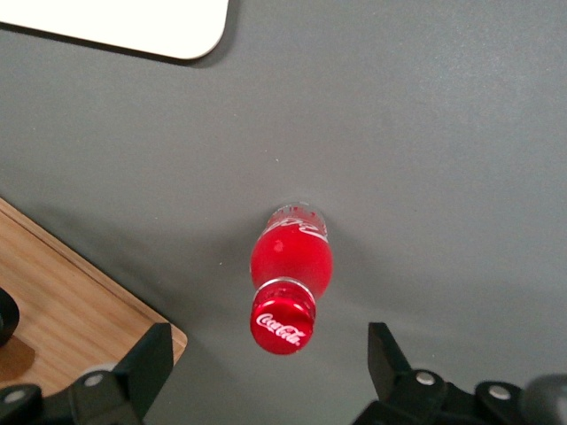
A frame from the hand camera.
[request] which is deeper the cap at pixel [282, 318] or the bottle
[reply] When the cap at pixel [282, 318] and the bottle are compared by camera distance, the farther is the bottle.
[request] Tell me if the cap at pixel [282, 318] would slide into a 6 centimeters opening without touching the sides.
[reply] Yes.
